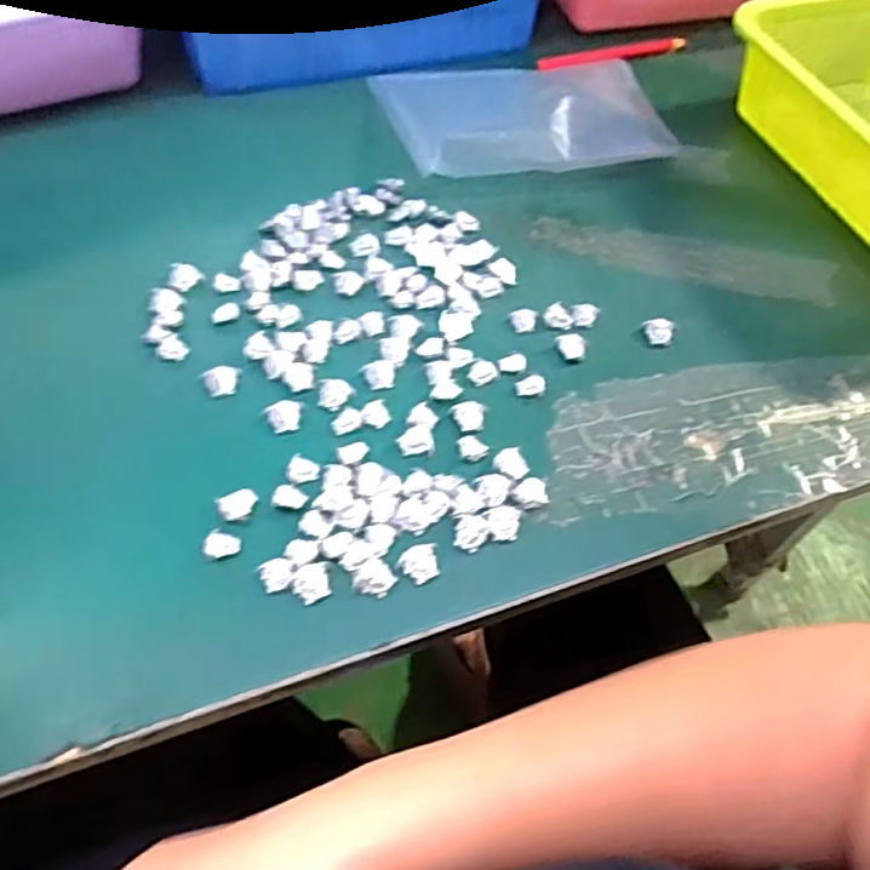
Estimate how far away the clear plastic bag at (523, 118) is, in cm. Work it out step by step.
Opposite edges: (390, 126), (656, 110)
Physical span: about 19.5 cm
Span in pixels = sqrt((656 - 390)^2 + (126 - 110)^2) = 266 px
Focal length: about 730 px
Depth = focal length * physical span / span in pixels = 730 * 19.5 / 266 = 53.5 cm
